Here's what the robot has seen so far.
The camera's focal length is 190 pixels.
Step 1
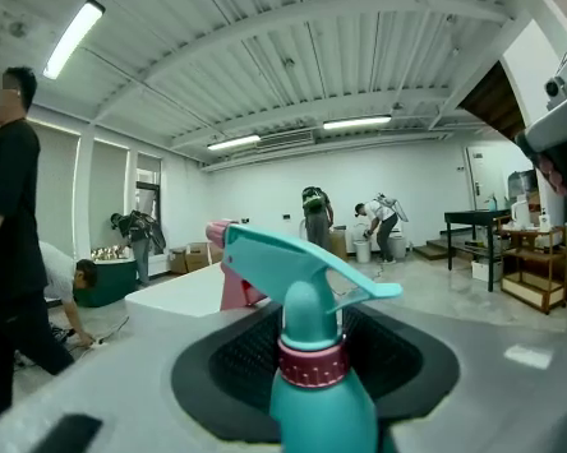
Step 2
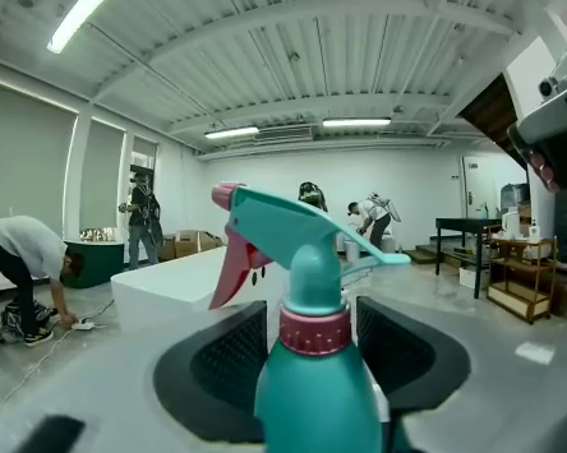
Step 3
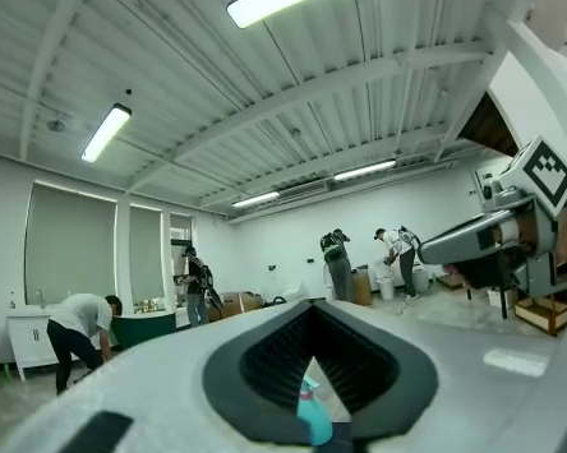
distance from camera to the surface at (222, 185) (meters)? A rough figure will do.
about 4.0m
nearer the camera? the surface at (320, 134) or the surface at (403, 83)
the surface at (403, 83)
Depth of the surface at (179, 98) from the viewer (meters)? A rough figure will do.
about 1.7m
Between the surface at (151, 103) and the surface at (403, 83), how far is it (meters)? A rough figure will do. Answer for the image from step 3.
about 2.9m
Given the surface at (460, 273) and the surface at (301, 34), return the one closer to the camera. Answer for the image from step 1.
the surface at (301, 34)
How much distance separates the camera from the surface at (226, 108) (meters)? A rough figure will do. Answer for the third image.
about 2.0m
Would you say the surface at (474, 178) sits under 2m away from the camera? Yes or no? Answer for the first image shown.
no
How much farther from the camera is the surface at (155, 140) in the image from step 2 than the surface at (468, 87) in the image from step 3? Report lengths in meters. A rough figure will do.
2.3m
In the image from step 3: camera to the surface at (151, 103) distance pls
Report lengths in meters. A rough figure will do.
about 1.6m
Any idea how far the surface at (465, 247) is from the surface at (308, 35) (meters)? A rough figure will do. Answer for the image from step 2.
about 3.5m
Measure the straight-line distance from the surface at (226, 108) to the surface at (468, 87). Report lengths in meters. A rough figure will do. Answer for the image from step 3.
about 3.0m
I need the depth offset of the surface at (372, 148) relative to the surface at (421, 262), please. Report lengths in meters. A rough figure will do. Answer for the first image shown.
about 1.0m
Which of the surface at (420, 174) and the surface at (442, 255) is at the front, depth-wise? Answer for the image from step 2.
the surface at (442, 255)
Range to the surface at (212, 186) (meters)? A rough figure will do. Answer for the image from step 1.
about 5.1m
